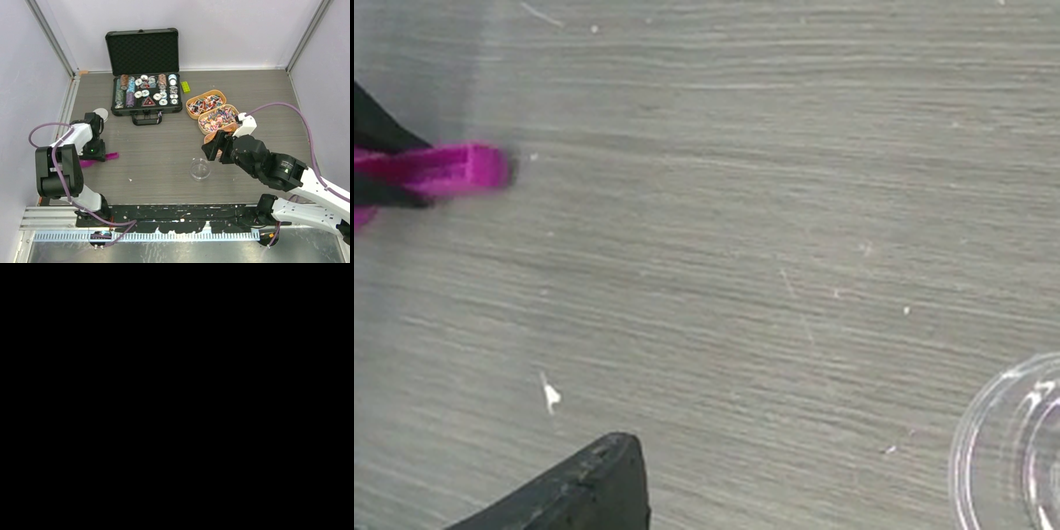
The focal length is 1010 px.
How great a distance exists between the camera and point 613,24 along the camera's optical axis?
53.9 centimetres

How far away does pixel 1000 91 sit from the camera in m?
0.397

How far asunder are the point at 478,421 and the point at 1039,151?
32.2cm

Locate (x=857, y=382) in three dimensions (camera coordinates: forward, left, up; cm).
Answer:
(41.2, -6.3, -4.9)

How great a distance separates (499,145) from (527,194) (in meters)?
0.038

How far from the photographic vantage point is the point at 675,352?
0.473m

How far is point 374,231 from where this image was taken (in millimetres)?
627

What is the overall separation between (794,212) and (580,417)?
0.149 metres

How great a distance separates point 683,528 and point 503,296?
16.8cm

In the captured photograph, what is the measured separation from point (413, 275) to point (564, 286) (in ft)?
0.382

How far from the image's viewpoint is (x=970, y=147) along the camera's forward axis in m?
0.400

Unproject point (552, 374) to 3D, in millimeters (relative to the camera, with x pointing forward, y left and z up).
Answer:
(519, 74, -56)

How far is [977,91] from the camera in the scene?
0.403 meters

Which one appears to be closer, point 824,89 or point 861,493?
point 861,493

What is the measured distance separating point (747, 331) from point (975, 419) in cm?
11.7

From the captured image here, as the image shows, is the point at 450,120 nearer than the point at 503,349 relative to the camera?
No

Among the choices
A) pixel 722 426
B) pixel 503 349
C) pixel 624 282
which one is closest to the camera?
pixel 722 426

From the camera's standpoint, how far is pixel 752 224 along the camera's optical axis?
46.0cm

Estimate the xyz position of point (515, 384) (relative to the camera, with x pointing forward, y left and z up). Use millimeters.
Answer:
(533, 94, -62)

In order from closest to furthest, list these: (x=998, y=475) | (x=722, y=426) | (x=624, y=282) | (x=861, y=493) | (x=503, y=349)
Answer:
(x=998, y=475) < (x=861, y=493) < (x=722, y=426) < (x=624, y=282) < (x=503, y=349)

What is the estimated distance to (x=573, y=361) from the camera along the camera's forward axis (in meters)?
0.512

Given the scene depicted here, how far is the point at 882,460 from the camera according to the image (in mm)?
397

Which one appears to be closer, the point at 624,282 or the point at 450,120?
the point at 624,282
